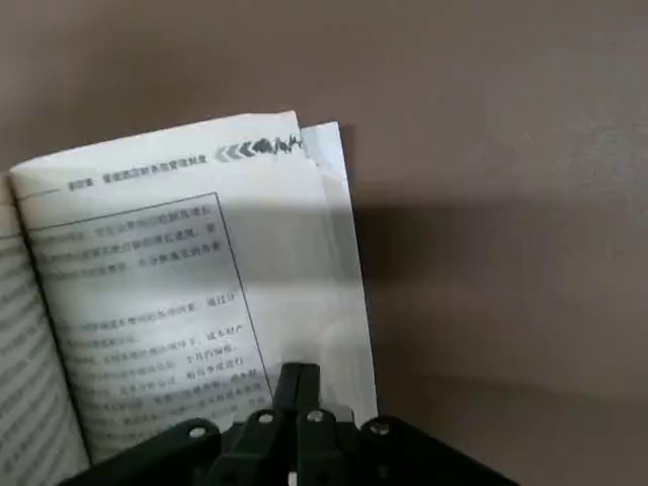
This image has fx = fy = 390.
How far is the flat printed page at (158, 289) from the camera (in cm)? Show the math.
Physical span ~ 12.5 cm
Endpoints: (49, 306), (358, 260)
Apparent span = sqrt((358 - 49)**2 + (306 - 260)**2) = 312 px
Distance = focal length * physical span / apparent span = 390 * 12.5 / 312 = 15.6 cm
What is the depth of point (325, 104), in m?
0.149
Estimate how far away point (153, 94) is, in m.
0.176
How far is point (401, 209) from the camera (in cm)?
14.3
